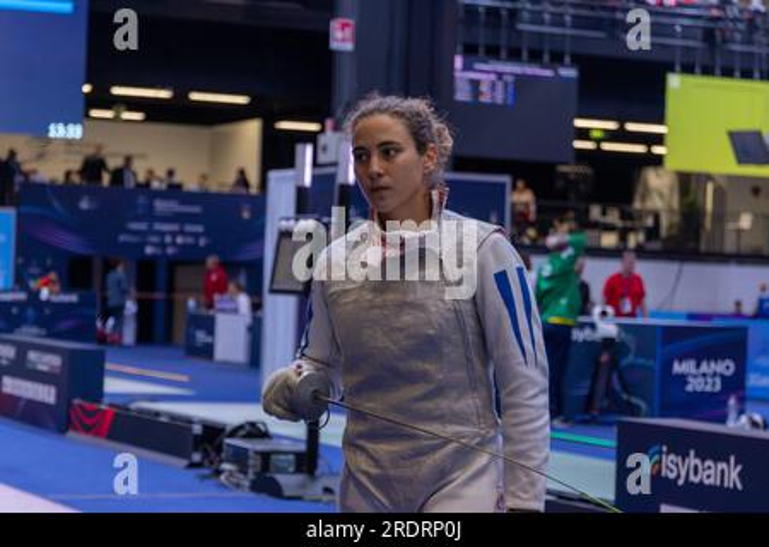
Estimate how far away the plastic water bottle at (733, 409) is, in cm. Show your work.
Endpoints: (734, 393), (732, 426)
Physical size ≈ 31.2 cm
Apparent size = √((734 − 732)² + (426 − 393)²) = 33 px
Focal length ≈ 1670 px
Distance from the camera = focal length × physical size / apparent size = 1670 × 31.2 / 33 = 1578.9 cm
